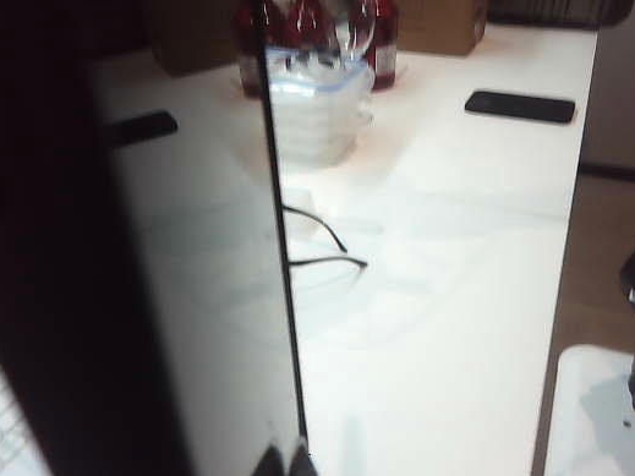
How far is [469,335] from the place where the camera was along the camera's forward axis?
1.646ft

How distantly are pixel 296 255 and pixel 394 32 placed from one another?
0.546 m

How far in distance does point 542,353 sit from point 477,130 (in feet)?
1.517

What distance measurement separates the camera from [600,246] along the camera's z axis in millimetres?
1796

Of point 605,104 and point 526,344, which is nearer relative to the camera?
point 526,344

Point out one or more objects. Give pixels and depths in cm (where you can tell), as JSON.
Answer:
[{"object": "desk", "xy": [444, 317], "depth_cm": 52.3}, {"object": "black phone", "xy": [144, 129]}]

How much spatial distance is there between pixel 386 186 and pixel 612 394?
373 mm

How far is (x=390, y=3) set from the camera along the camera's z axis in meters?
0.950

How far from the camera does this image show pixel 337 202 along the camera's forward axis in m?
0.701

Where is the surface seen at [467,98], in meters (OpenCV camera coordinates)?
(0.261, -0.242, 0.967)

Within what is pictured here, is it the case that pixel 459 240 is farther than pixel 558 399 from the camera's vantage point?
Yes

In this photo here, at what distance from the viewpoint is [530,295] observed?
542mm

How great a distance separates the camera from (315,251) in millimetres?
617

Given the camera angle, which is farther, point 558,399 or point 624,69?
point 624,69

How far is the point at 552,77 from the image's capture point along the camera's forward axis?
3.378 ft

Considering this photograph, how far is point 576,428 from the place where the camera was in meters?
0.422

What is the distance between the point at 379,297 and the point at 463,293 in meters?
0.083

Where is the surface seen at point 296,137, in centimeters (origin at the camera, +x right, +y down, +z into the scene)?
(-2.9, -13.8, 76.3)
